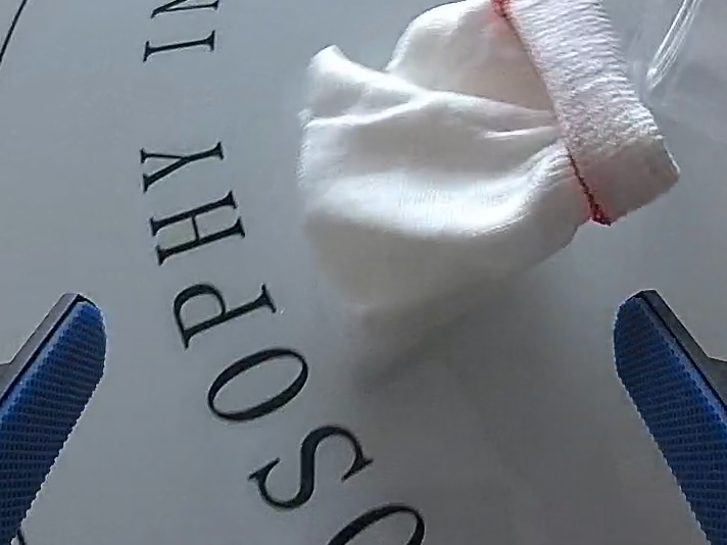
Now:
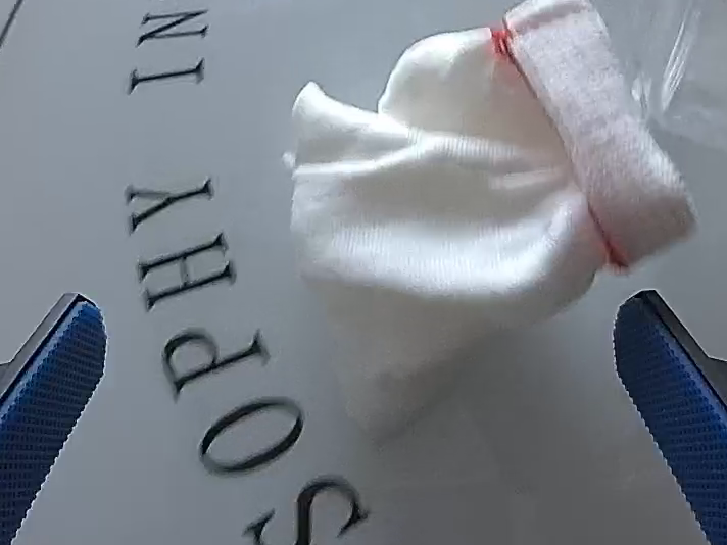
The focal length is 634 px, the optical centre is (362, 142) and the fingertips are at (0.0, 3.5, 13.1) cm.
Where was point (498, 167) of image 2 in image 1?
[491, 121]
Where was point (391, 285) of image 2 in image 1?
[387, 226]
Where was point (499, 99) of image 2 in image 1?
[496, 59]
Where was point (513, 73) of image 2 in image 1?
[508, 34]
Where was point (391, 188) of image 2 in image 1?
[392, 138]
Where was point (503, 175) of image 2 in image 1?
[495, 128]
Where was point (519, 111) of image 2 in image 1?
[513, 70]
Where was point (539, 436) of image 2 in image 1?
[536, 385]
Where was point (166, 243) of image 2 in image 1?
[178, 201]
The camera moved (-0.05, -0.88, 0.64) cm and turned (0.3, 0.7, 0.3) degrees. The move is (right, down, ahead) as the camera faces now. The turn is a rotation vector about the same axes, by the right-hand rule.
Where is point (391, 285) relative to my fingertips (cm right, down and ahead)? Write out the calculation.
Same point in image 1: (387, 226)
Lens distortion: small
With the camera's turn undone = (387, 226) rotated by (-0.3, -0.7, -0.3) degrees = (380, 229)
Parallax in y = 229 - 285 = -56 px
Pixels from centre = 229 - 142 = 87 px
Depth = (focal length * move down - pixels from centre * move ahead) / parallax = (634 * (-0.88) - 87 * 0.64) / (-56) = (-557.92 - 55.68) / (-56) = -613.6 / (-56) = 11.0 cm
Right of the camera = (x - centre x) * depth / focal length = (391 - 362) * 11.0 / 634 = 0.5 cm
Down from the camera = (y - centre y) * depth / focal length = (285 - 142) * 11.0 / 634 = 2.5 cm
From the fingertips = (right, down, depth) - fingertips = (0.5, 2.5, 11.0) - (0.0, 3.5, 13.1) = (0.5, -1.0, -2.1) cm
Is that point where the fingertips would close? maybe
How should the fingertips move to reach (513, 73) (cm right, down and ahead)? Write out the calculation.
Same point in image 1: (508, 34)
Lens distortion: too large to triangulate
Depth ~ 11.9 cm
Right of the camera = (x - centre x) * depth / focal length = (513 - 362) * 11.9 / 634 = 2.8 cm
Down from the camera = (y - centre y) * depth / focal length = (73 - 142) * 11.9 / 634 = -1.3 cm
From the fingertips = (right, down, depth) - fingertips = (2.8, -1.3, 11.9) - (0.0, 3.5, 13.1) = (2.8, -4.8, -1.2) cm
Is that point where the fingertips would close? no
